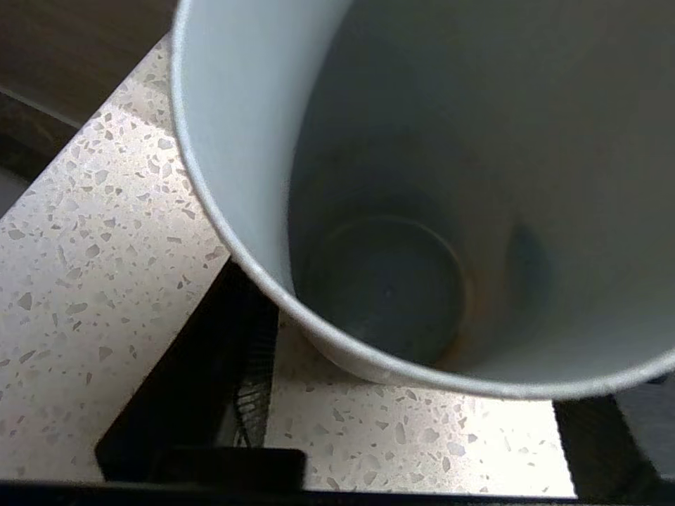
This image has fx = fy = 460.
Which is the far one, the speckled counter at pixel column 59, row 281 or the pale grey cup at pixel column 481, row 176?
The speckled counter.

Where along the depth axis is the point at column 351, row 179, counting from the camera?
~11.7 cm.

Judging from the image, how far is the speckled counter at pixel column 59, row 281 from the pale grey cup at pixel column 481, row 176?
~13.7 cm.

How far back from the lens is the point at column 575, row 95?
~7.0 cm.

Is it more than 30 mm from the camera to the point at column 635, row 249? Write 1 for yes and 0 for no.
1

